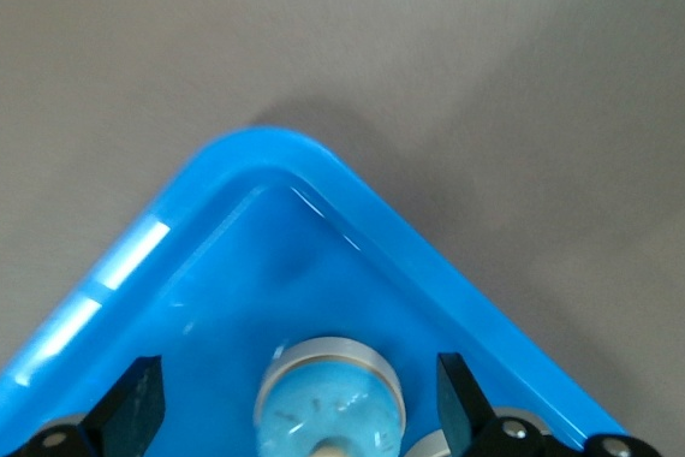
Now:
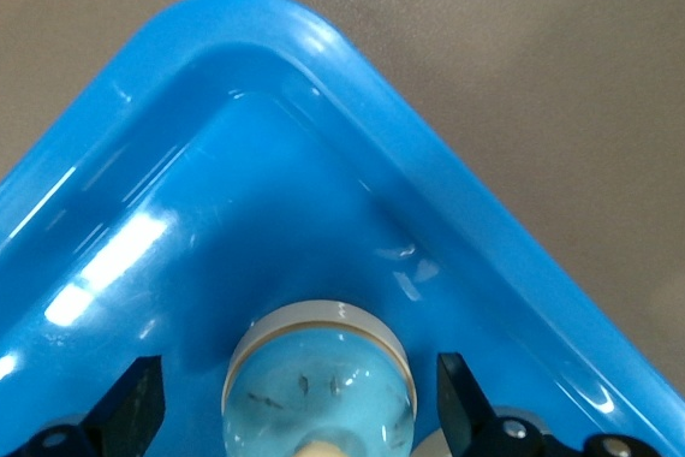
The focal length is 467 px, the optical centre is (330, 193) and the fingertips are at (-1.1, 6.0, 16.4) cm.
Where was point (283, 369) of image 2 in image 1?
[301, 392]
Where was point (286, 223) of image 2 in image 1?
[300, 278]
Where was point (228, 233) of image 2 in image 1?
[257, 286]
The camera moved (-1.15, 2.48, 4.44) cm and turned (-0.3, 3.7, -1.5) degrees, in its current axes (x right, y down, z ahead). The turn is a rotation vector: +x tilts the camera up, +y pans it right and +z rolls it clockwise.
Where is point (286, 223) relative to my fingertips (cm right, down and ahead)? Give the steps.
In image 1: (300, 278)
Lens distortion: small
With the camera's turn undone = (300, 278) rotated by (0.3, -3.7, 1.5) degrees = (267, 275)
Shift in y = 275 − 223 = 52 px
Pixels from centre = 275 − 193 = 82 px
Depth = (focal length × move down − pixels from centre × move ahead) ÷ shift = (467 × 2.48 − 82 × 4.44) ÷ 52 = (1158.16 − 364.08) ÷ 52 = 794.08 ÷ 52 = 15.3 cm
Right of the camera = (x − centre x) × depth ÷ focal length = (286 − 330) × 15.3 ÷ 467 = -1.4 cm
Down from the camera = (y − centre y) × depth ÷ focal length = (223 − 193) × 15.3 ÷ 467 = 1.0 cm
From the fingertips = (right, down, depth) − fingertips = (-1.4, 1.0, 15.3) − (-1.1, 6.0, 16.4) = (-0.3, -5.0, -1.1) cm
Would closing now pinch that exact spot? no
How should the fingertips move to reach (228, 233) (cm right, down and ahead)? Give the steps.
In image 1: (257, 286)
Lens distortion: small
With the camera's turn undone = (257, 286) rotated by (0.3, -3.7, 1.5) degrees = (223, 282)
Shift in y = 282 − 233 = 49 px
Pixels from centre = 282 − 193 = 89 px
Depth = (focal length × move down − pixels from centre × move ahead) ÷ shift = (467 × 2.48 − 89 × 4.44) ÷ 49 = (1158.16 − 395.16) ÷ 49 = 763 ÷ 49 = 15.6 cm
Right of the camera = (x − centre x) × depth ÷ focal length = (228 − 330) × 15.6 ÷ 467 = -3.4 cm
Down from the camera = (y − centre y) × depth ÷ focal length = (233 − 193) × 15.6 ÷ 467 = 1.3 cm
From the fingertips = (right, down, depth) − fingertips = (-3.4, 1.3, 15.6) − (-1.1, 6.0, 16.4) = (-2.3, -4.7, -0.8) cm
Would closing now pinch that exact spot? no
